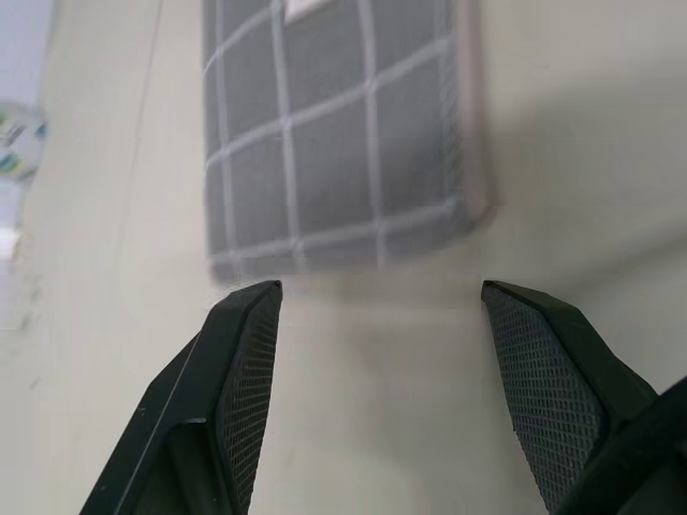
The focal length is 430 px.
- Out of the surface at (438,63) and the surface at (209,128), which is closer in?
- The surface at (438,63).
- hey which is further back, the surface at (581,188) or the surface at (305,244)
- The surface at (305,244).
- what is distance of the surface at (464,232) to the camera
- About 98 mm.
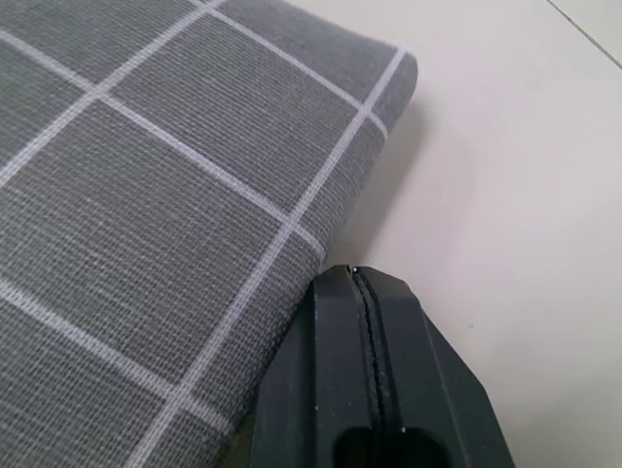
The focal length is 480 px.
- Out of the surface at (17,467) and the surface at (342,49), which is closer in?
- The surface at (17,467).
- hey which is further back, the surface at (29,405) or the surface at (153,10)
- The surface at (153,10).
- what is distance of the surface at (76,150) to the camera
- About 80 mm.
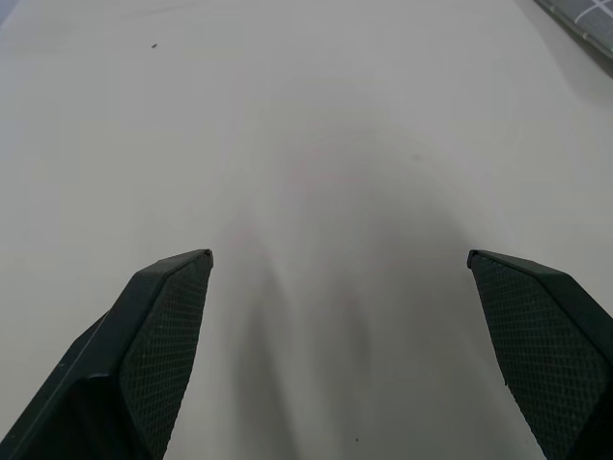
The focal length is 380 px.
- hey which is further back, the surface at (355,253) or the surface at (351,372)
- The surface at (355,253).
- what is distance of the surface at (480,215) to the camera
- About 137 mm.
